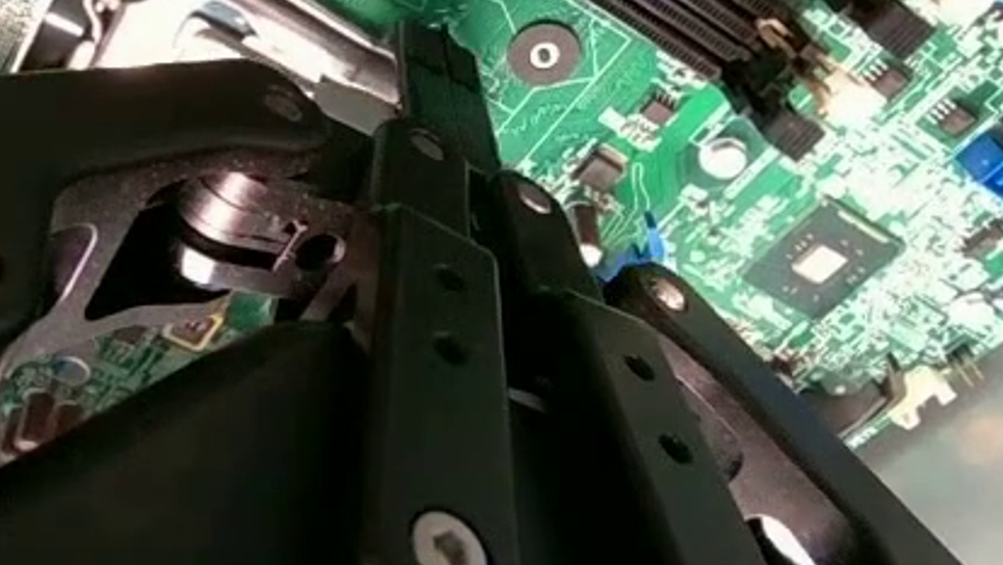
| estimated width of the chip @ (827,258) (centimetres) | 2.3 |
